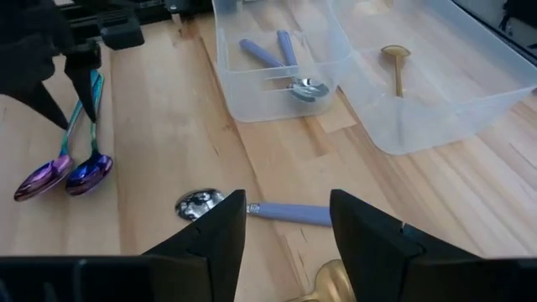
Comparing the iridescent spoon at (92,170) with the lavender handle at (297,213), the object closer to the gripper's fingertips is the lavender handle.
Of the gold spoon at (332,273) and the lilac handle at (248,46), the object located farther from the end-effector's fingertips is the lilac handle.
